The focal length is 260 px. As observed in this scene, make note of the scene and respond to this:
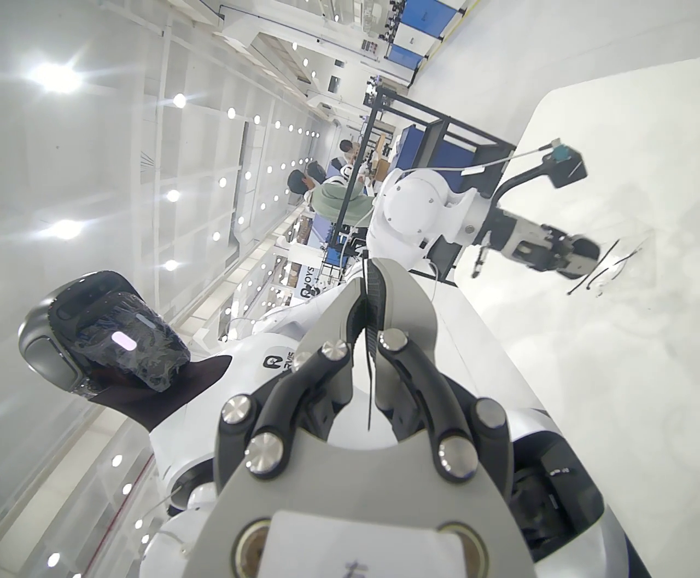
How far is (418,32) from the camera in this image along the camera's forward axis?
4605 millimetres

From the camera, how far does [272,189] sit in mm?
6534

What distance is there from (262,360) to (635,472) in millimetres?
548

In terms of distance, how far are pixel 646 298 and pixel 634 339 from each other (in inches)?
2.37

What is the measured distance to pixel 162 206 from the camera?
4.015m

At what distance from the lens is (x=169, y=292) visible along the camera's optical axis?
4.610 meters

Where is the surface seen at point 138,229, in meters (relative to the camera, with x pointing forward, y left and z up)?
(3.673, 3.297, 0.732)

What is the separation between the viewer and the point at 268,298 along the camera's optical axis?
6.161 m

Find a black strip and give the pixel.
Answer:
(371, 394)

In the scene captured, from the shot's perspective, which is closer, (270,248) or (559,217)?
(559,217)

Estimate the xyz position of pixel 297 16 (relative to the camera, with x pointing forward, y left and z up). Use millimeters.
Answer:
(4553, 1172, 4874)

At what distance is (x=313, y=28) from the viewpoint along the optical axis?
4.707 m

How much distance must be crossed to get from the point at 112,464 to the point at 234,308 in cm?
325.2

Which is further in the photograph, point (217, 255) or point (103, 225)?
point (217, 255)

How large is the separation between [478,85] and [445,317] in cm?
263.3

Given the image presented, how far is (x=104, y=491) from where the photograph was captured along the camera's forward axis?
3192mm

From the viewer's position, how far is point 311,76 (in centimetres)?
601.5

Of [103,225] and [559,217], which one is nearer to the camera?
[559,217]
